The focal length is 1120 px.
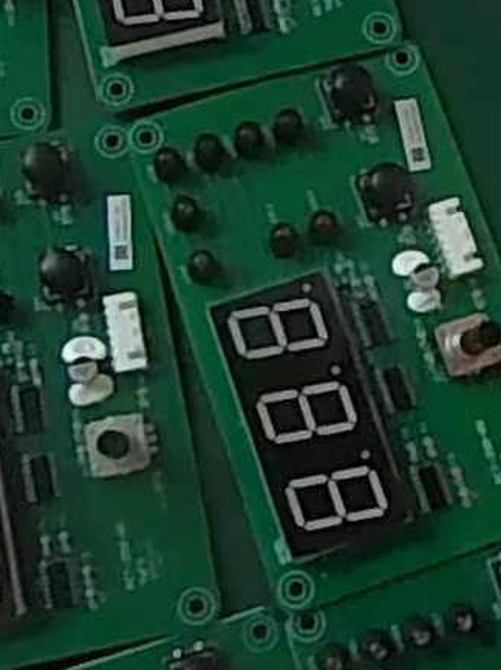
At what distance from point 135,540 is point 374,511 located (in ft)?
0.183

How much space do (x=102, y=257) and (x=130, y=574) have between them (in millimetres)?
74

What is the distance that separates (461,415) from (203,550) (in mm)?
68

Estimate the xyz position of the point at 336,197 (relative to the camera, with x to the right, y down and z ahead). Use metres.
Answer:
(0.021, -0.033, 0.269)

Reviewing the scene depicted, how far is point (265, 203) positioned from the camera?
0.269m

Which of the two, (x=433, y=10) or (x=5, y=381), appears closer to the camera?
(x=5, y=381)

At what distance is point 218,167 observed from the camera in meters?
0.270

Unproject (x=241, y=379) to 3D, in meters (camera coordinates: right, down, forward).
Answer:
(-0.002, 0.010, 0.255)

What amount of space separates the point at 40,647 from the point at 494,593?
0.103m

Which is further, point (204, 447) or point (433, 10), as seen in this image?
point (433, 10)

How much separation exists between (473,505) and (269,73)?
0.374ft

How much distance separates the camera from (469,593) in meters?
0.259

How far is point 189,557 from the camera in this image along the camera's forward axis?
26.2 cm

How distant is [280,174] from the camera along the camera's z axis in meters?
0.270

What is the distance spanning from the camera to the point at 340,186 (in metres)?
0.269

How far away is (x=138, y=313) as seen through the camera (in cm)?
26.2

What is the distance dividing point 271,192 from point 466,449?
0.251 feet

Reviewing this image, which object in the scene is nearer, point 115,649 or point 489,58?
point 115,649

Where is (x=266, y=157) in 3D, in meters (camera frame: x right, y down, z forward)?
(0.004, -0.043, 0.271)

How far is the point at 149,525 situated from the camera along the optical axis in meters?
0.263

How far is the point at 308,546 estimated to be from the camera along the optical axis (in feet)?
0.818
